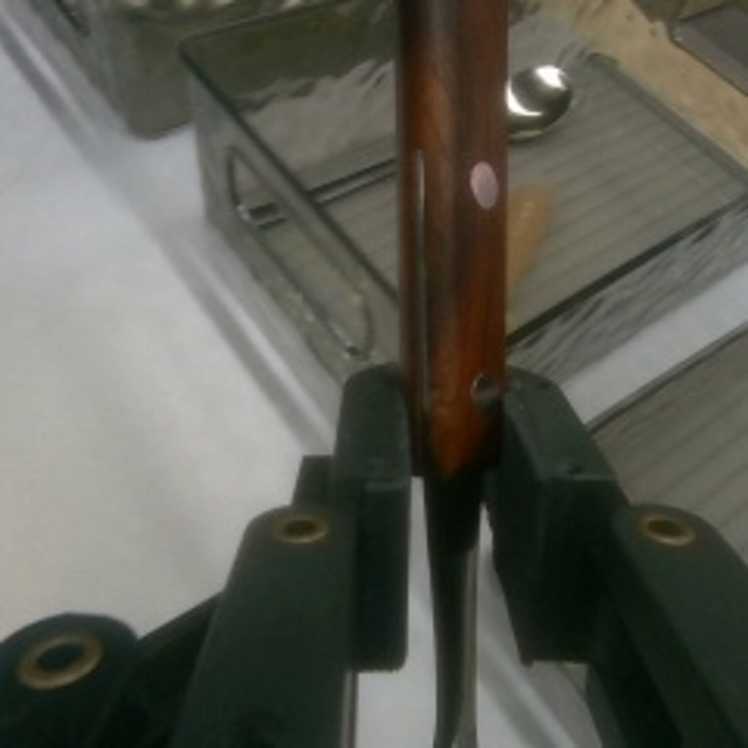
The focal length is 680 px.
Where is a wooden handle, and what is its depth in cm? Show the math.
Location: (434, 347)
Edges: (403, 239), (503, 239)
Size in pixels = 503 − 403 = 100 px
Real size ≈ 1.3 cm
Distance = focal length × real size / size in pixels = 680 × 1.3 / 100 = 8.8 cm
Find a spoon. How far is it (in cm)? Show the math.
Location: (540, 91)
Edges: (536, 66), (542, 132)
Size in pixels = √((542 − 536)² + (132 − 66)²) = 66 px
Real size ≈ 3.2 cm
Distance = focal length × real size / size in pixels = 680 × 3.2 / 66 = 33.0 cm
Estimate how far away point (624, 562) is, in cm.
6.5
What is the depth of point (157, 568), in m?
0.210
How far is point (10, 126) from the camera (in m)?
0.301
